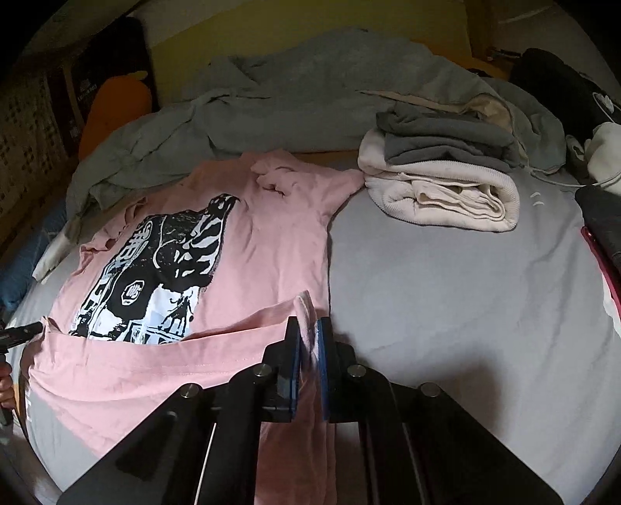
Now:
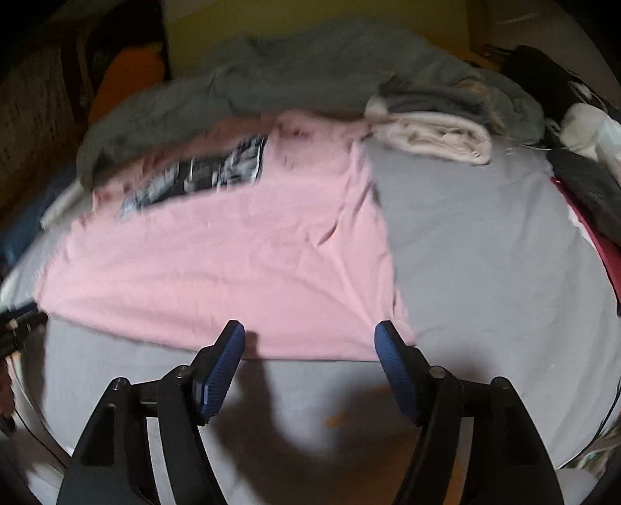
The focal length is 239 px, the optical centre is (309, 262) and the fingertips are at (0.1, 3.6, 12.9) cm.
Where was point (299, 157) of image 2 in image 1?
[268, 230]
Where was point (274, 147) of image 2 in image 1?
[239, 216]
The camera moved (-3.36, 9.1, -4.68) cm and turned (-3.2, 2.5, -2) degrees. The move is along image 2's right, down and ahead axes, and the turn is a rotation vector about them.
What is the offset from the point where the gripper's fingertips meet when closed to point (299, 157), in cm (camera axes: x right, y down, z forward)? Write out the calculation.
Match in image 1: (268, 230)
Lens distortion: too large to triangulate
Estimated depth: about 25.5 cm
Right of the camera: about -1.2 cm
Down from the camera: about -12.0 cm
From the fingertips = (right, down, depth) - fingertips = (-1.2, -12.0, 25.5) - (0.1, 3.6, 12.9) = (-1.3, -15.6, 12.6) cm
Between the fingers? no
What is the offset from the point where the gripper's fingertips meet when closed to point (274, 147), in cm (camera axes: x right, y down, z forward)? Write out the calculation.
Match in image 1: (239, 216)
Lens distortion: too large to triangulate
Estimated depth: about 29.3 cm
Right of the camera: about -4.8 cm
Down from the camera: about -15.5 cm
From the fingertips = (right, down, depth) - fingertips = (-4.8, -15.5, 29.3) - (0.1, 3.6, 12.9) = (-4.9, -19.1, 16.4) cm
Between the fingers? no
